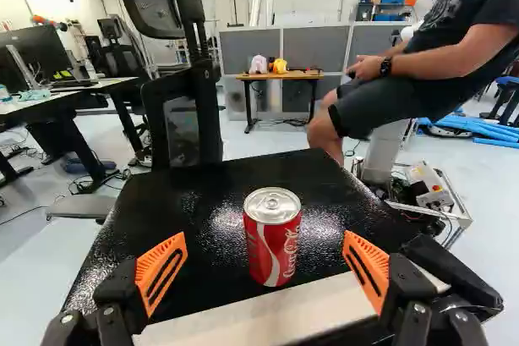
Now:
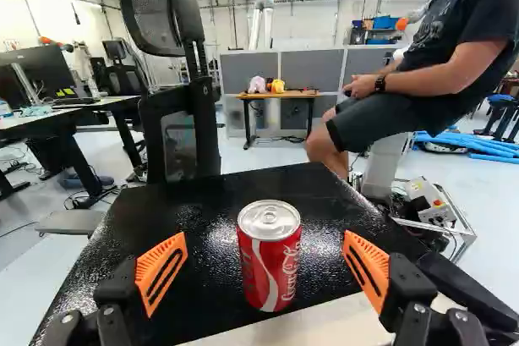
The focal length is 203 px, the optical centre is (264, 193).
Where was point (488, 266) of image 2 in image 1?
[483, 249]
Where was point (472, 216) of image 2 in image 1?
[469, 202]
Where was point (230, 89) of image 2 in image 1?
[230, 69]
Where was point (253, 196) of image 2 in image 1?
[255, 182]
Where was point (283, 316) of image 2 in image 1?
[284, 290]
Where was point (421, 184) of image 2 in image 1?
[421, 169]
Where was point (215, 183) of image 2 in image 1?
[218, 169]
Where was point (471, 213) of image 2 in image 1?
[469, 198]
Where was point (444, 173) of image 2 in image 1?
[446, 158]
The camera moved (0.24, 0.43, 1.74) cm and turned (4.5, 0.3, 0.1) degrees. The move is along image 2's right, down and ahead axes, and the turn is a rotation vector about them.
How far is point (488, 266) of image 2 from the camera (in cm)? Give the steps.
In image 1: (483, 249)
Lens distortion: too large to triangulate
Depth ≈ 117.4 cm
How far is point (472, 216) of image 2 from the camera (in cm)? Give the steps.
In image 1: (469, 202)
Lens distortion: small
Corrected for the turn = (469, 202) rotated by (-4.5, -0.3, -0.1) degrees = (468, 218)
Shift in x = 468 - 472 = -4 px, too small to triangulate
Depth ≈ 155.3 cm
